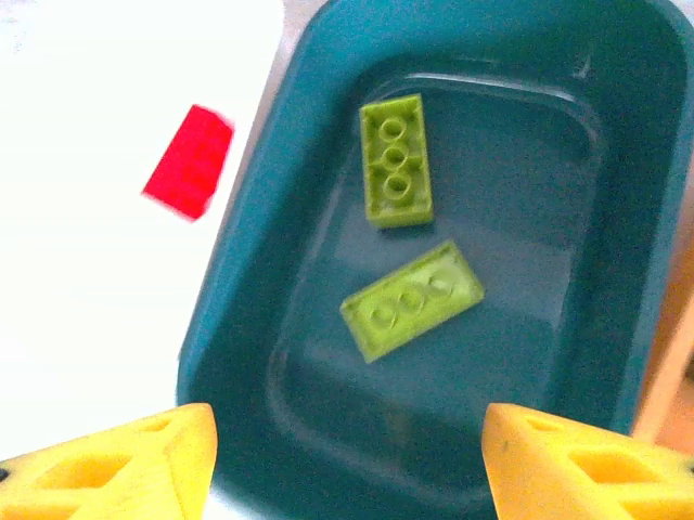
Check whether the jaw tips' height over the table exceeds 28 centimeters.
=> No.
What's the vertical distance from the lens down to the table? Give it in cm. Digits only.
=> 22
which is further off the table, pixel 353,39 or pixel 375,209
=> pixel 353,39
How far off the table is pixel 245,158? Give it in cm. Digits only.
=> 6
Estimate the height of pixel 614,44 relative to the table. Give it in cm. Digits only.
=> 4
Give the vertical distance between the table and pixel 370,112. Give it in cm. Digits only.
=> 2
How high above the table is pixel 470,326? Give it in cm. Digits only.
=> 0
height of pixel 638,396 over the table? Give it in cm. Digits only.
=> 6
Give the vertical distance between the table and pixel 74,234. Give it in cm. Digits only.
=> 0
